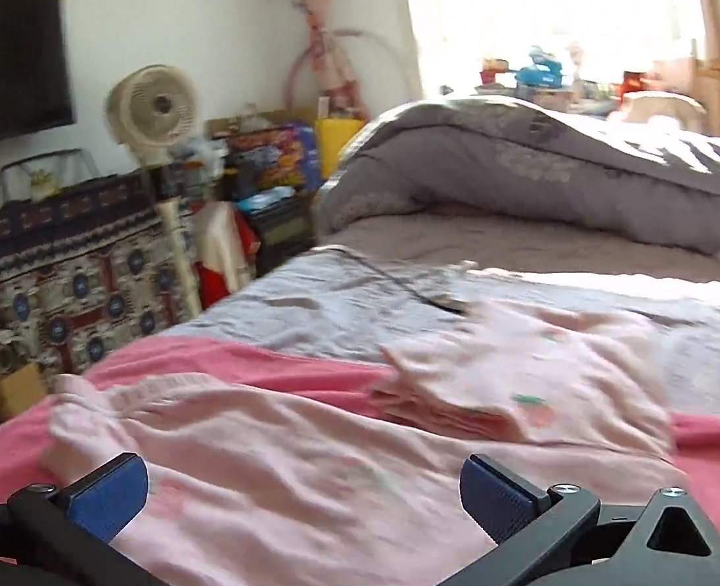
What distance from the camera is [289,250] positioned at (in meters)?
2.014

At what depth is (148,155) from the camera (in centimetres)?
136.8

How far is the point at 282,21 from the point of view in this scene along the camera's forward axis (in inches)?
85.34

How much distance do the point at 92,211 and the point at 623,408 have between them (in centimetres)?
138.2

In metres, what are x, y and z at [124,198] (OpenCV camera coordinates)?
(-0.692, -0.295, 1.335)

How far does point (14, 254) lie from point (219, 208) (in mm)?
774

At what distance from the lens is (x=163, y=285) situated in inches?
58.11

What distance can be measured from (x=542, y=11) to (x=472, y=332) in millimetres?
2881

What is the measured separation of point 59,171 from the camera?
54.23 inches

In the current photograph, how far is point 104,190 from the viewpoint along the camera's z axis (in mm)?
1273

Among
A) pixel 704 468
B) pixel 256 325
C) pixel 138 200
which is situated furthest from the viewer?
pixel 138 200

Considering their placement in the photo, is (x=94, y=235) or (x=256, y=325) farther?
(x=94, y=235)

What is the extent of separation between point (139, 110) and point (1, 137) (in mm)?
441

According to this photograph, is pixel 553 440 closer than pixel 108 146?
Yes

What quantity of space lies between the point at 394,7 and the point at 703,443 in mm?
2448

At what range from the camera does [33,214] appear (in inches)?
42.34

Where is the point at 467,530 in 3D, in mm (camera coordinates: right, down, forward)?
(49, 101, 193)

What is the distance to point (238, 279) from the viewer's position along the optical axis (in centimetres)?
173.4

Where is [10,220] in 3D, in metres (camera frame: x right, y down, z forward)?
(-0.873, -0.208, 1.013)

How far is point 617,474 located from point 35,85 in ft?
5.483

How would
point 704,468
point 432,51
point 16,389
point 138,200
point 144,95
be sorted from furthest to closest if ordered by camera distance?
point 432,51, point 138,200, point 144,95, point 16,389, point 704,468

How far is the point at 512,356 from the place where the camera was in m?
0.283

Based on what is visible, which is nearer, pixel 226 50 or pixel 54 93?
pixel 54 93
